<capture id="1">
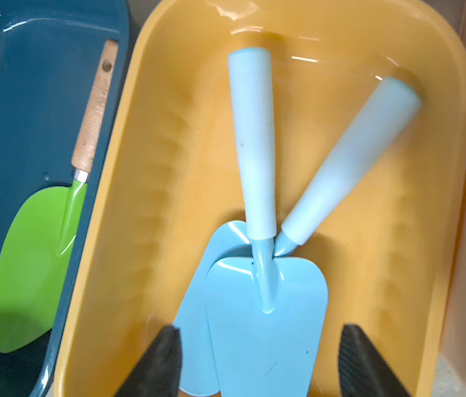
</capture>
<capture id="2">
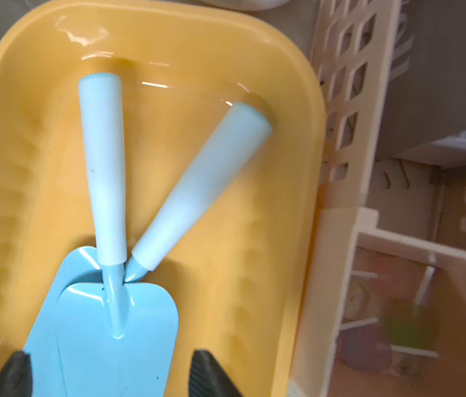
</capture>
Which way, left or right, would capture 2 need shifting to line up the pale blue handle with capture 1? Right
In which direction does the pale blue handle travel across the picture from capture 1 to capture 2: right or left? Left
